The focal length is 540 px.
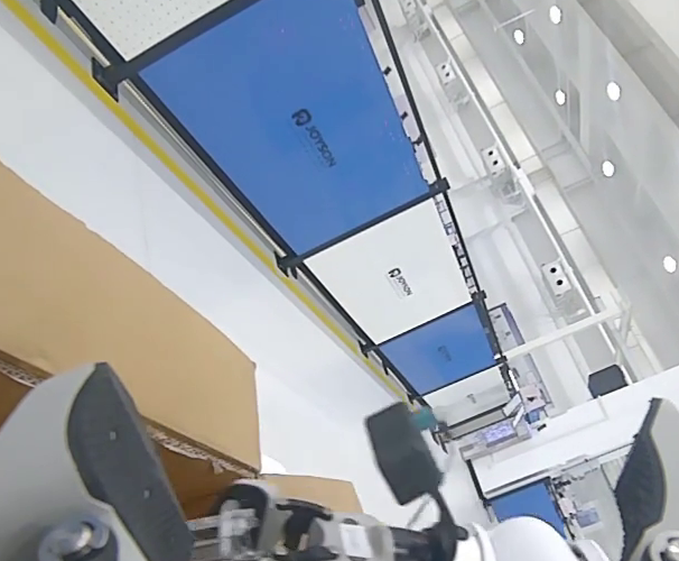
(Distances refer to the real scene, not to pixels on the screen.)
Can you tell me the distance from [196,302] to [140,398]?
1981mm

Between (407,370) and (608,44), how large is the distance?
472.0 centimetres

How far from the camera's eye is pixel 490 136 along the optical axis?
7696mm

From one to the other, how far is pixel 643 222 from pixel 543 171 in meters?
1.550

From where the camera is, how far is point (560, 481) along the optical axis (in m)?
6.179

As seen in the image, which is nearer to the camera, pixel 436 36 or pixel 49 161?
pixel 49 161

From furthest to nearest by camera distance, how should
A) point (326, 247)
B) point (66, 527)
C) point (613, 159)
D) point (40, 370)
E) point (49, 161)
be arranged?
1. point (613, 159)
2. point (326, 247)
3. point (49, 161)
4. point (40, 370)
5. point (66, 527)

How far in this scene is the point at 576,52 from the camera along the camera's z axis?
729.3 cm

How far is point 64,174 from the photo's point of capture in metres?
1.867

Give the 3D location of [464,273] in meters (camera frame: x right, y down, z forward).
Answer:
(0.924, -0.053, 3.951)

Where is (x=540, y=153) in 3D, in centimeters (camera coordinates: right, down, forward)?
(285.3, -179.2, 775.7)

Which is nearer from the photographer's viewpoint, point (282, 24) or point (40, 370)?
point (40, 370)

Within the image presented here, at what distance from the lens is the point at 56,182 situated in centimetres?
181.1

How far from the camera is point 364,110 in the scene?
2806mm

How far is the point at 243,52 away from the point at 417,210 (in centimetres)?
139.7

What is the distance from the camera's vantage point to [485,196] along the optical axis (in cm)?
750.1

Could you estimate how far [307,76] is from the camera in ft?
8.541

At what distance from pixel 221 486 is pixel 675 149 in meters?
7.024

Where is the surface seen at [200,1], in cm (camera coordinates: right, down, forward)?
(-52.9, -105.2, 227.6)

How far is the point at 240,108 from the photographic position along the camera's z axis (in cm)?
265.3

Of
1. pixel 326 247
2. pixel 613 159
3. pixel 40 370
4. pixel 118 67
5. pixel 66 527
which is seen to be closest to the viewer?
pixel 66 527

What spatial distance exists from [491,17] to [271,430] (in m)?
7.756
